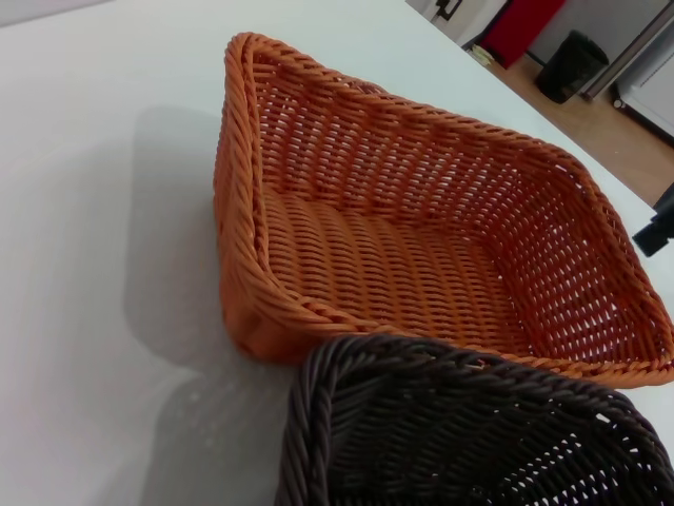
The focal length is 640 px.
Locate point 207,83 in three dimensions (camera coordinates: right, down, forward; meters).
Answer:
(-0.101, -0.143, 0.536)

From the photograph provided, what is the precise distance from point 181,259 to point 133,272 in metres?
0.03

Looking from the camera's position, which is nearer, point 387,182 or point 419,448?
point 419,448

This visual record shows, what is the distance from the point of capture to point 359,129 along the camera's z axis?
18.33 inches

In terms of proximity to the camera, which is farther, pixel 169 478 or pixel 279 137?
pixel 279 137

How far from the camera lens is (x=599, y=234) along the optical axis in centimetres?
48.3

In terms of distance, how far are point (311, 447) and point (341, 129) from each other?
10.77 inches

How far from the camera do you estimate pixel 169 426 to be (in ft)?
1.12

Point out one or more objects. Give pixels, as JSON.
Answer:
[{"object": "black bin", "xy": [573, 64]}, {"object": "orange basket", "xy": [421, 241]}]

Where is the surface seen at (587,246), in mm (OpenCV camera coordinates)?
(195, -7, 490)

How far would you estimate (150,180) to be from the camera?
439 millimetres

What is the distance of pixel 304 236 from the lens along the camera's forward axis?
0.47 m

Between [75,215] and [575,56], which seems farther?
[575,56]

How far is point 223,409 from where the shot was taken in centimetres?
36.1

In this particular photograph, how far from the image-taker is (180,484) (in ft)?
1.06

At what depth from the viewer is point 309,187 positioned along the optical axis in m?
0.49

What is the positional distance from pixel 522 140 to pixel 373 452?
0.912 ft

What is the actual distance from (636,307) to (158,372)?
1.047ft
